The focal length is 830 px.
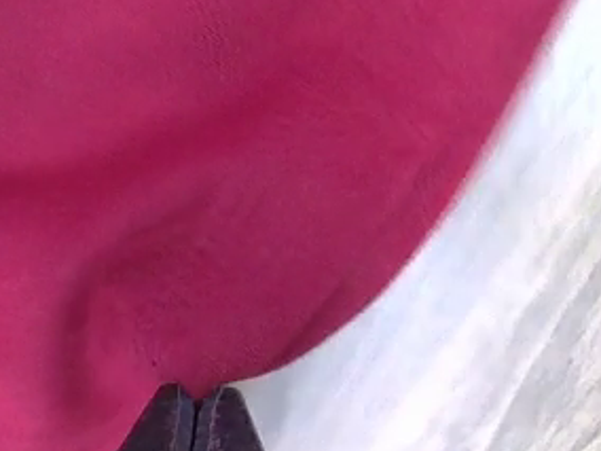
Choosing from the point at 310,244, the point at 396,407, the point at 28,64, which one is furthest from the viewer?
the point at 396,407

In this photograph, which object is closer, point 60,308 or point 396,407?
point 60,308

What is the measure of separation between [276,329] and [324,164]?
0.126 ft

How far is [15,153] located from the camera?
0.157m

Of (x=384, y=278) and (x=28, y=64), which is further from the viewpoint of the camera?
(x=384, y=278)

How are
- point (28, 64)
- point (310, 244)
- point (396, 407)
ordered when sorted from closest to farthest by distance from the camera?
point (28, 64) → point (310, 244) → point (396, 407)

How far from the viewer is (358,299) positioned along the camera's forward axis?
179 millimetres

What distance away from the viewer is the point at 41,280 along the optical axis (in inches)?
6.50

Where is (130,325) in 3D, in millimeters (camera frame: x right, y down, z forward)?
(-37, 21, 175)

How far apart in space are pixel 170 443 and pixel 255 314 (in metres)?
0.069

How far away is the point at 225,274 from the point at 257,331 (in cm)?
1.6

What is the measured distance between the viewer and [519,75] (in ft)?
0.528

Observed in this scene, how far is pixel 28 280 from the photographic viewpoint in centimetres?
16.5

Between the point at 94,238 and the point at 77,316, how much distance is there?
19 millimetres

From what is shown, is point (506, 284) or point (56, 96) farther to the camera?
point (506, 284)

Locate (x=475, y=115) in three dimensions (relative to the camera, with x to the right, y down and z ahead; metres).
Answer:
(0.033, -0.021, 0.163)

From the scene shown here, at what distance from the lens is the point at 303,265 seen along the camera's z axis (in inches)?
6.75

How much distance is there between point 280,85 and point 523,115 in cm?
4.7

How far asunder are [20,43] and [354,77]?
0.200 feet

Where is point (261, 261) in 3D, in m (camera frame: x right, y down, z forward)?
(-0.008, 0.008, 0.170)

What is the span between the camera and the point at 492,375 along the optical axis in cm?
19.2

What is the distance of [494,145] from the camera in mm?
167

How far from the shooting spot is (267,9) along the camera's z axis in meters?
0.150
